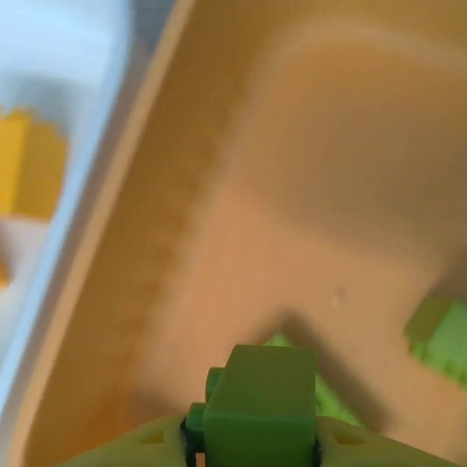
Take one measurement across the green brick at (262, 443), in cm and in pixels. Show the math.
Actual size ≈ 1.9 cm
Opposite edges: (204, 443), (317, 443)
Apparent size = 317 − 204 = 113 px
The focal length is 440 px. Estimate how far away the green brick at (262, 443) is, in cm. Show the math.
Depth = focal length × actual size / apparent size = 440 × 1.9 / 113 = 7.4 cm
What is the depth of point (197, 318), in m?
0.189
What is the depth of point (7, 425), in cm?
13.7
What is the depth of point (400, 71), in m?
0.177
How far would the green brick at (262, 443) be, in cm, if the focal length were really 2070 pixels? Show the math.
Depth = focal length × actual size / apparent size = 2070 × 1.9 / 113 = 34.8 cm
